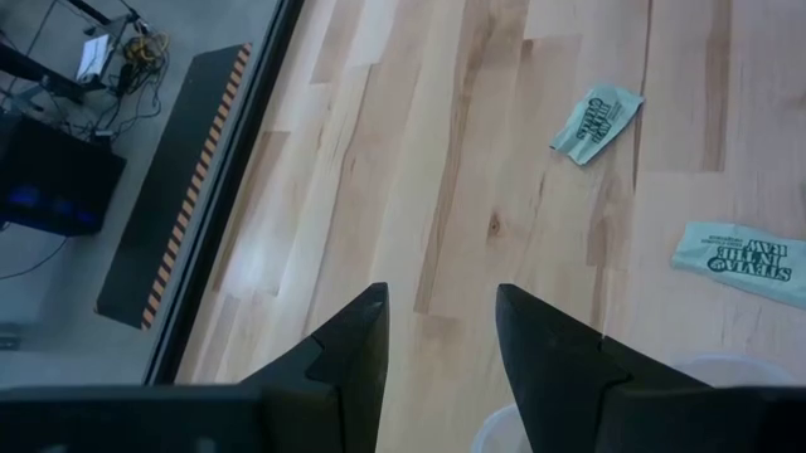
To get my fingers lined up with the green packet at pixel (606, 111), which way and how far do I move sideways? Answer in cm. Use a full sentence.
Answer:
The left/right displacement of the green packet at pixel (606, 111) relative to the tool tip is 11.9 centimeters to the right.
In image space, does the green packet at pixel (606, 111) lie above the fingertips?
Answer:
Yes.
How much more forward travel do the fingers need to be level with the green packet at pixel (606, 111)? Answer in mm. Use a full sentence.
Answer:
Looking down the gripper's axis, the fingertips are behind the green packet at pixel (606, 111) by 178 millimeters.
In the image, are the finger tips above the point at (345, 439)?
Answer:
Yes.
